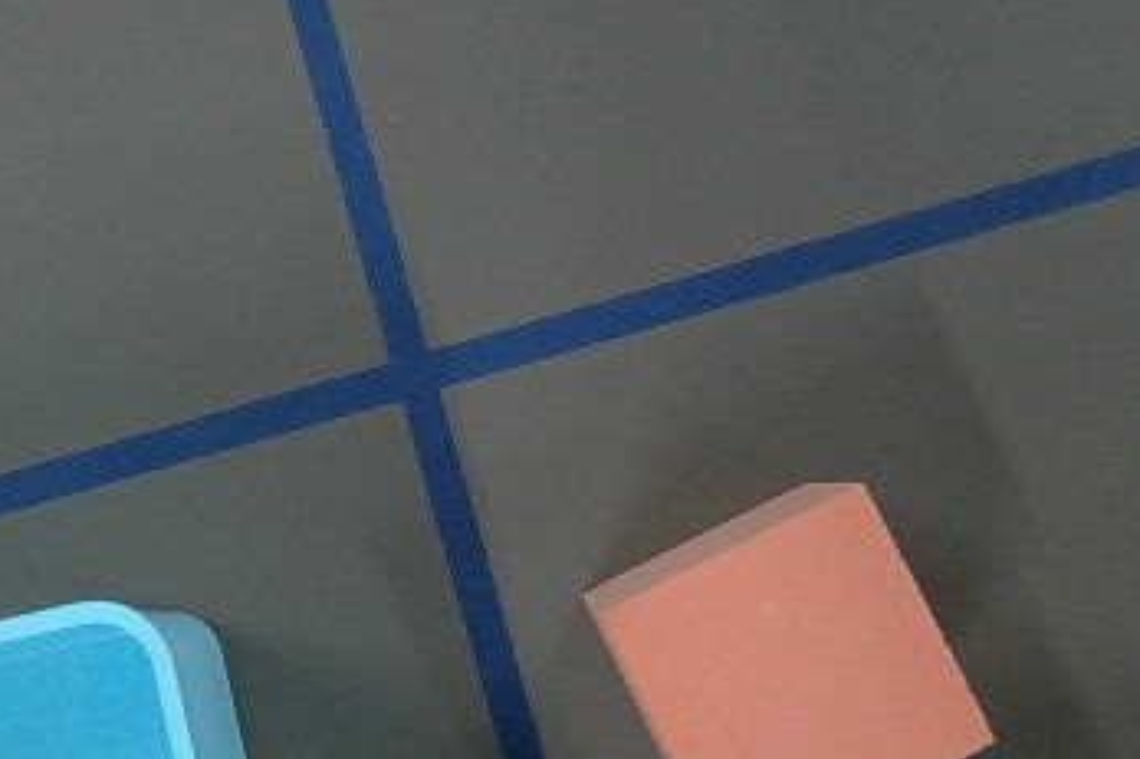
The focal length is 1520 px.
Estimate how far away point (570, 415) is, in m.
0.380
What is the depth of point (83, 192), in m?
0.390
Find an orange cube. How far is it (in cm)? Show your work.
Location: (786, 662)
Endpoints: (656, 735), (923, 601)
Size in the image = √((923 − 656)² + (735 − 601)²) = 299 px
Real size ≈ 6.2 cm
Depth = focal length × real size ÷ size in the image = 1520 × 6.2 ÷ 299 = 31.5 cm
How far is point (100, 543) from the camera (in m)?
0.385
